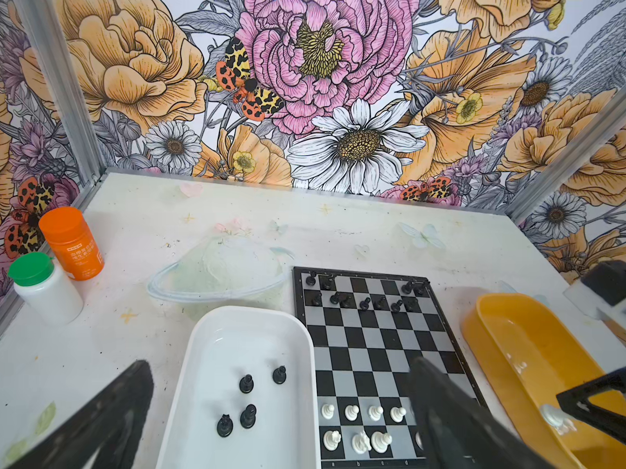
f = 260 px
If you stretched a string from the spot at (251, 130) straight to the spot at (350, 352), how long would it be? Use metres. 0.482
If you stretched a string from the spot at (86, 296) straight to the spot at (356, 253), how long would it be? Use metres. 0.505
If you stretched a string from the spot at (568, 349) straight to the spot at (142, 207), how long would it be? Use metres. 0.832
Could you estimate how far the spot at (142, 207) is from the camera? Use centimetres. 52.8
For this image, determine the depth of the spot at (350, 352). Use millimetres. 430
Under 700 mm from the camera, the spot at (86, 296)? Yes.
